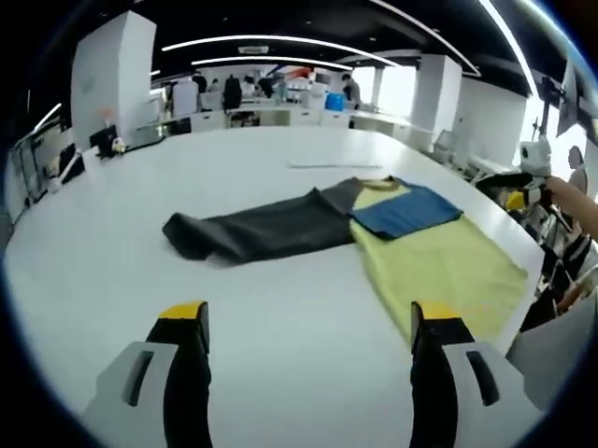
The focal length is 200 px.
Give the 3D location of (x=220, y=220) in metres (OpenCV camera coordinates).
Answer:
(-0.131, 0.000, 0.280)

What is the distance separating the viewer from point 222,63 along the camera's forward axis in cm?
447.3

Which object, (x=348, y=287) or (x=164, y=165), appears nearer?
(x=348, y=287)

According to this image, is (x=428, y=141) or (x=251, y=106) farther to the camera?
(x=428, y=141)

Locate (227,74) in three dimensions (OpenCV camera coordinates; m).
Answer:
(-2.609, -4.751, 4.747)

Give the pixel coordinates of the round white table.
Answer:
(113, 261)

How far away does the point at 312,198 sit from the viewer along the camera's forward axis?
0.363m

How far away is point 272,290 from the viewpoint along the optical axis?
20.6 centimetres

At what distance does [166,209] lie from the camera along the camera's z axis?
0.304 metres

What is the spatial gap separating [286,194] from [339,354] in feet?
0.962

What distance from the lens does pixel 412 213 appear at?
1.175ft

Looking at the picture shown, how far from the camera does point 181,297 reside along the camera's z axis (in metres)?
0.178

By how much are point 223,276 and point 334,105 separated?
2.749 meters

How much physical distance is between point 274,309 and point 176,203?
0.287m

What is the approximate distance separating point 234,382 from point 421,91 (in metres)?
5.169

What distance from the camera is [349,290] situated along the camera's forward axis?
0.700 feet

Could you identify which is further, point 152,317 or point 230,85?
point 230,85

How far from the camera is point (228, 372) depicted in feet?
0.409
